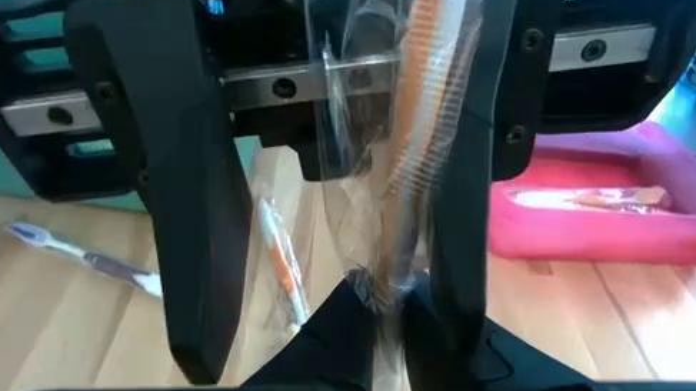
Query: Which of these is closer to the viewer: the spot at pixel (523, 46) or the spot at pixel (219, 303)?
Result: The spot at pixel (219, 303)
Query: How long would a straight line from the spot at pixel (167, 286) to the spot at pixel (36, 136) be?
Result: 95 millimeters
Query: Tell me how far into the scene the spot at pixel (36, 136) sits, measured from the camera.
Result: 133 millimeters
Query: Give me the range from the camera to the spot at pixel (653, 197).
Result: 502 millimeters
